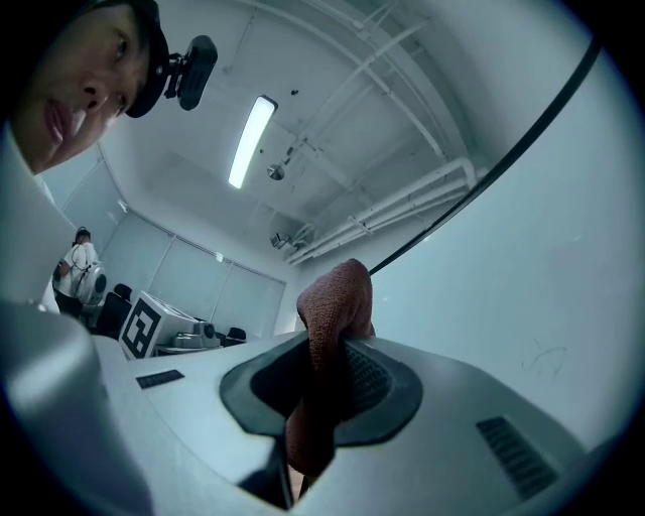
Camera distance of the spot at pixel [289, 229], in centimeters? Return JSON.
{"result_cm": 359.4}
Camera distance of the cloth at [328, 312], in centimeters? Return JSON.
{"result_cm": 9.8}
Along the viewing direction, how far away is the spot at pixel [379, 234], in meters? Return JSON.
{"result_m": 2.024}
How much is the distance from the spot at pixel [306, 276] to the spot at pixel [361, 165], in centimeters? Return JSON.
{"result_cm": 229.6}
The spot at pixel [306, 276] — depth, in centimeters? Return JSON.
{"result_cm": 318.6}
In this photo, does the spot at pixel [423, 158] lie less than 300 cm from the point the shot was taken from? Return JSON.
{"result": true}
